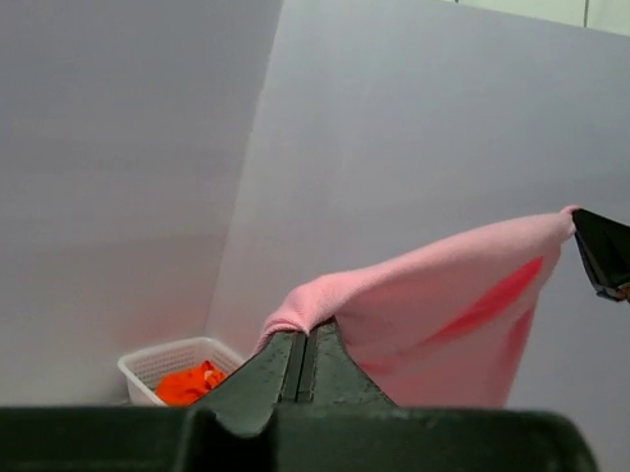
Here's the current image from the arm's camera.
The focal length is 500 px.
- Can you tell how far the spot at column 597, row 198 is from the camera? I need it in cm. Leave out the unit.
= 75.5
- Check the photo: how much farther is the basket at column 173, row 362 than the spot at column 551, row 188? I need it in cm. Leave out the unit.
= 36.0
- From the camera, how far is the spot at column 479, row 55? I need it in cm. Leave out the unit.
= 84.1
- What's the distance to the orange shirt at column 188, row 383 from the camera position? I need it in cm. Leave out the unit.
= 107.2
